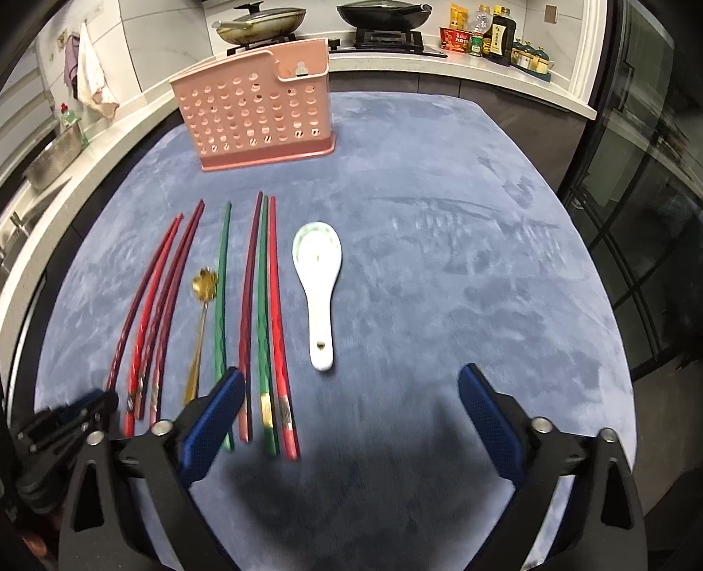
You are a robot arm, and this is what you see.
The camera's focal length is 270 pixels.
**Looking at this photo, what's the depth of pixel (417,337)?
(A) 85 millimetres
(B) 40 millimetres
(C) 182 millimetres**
C

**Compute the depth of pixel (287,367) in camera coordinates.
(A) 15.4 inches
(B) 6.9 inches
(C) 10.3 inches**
B

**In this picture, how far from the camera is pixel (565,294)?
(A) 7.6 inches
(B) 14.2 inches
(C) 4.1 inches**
A

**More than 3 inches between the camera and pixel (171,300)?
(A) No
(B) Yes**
B

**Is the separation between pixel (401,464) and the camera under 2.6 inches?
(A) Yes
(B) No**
B

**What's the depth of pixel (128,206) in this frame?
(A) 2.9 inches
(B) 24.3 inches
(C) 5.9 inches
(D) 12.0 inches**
D

